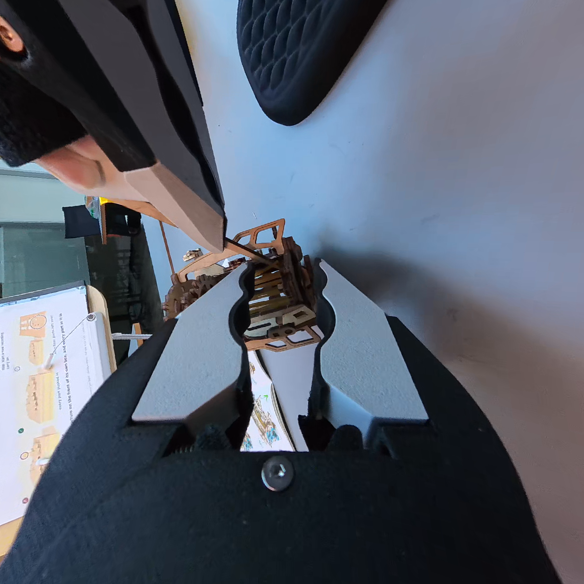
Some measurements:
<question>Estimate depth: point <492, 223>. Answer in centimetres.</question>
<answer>approx. 11.0cm</answer>
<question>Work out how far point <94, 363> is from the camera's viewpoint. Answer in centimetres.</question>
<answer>approx. 40.1cm</answer>
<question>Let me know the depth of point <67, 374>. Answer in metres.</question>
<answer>approx. 0.392m</answer>
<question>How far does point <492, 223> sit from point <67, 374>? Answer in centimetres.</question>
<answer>approx. 52.6cm</answer>
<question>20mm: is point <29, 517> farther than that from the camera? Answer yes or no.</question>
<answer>yes</answer>
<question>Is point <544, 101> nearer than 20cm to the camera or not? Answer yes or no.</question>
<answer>yes</answer>
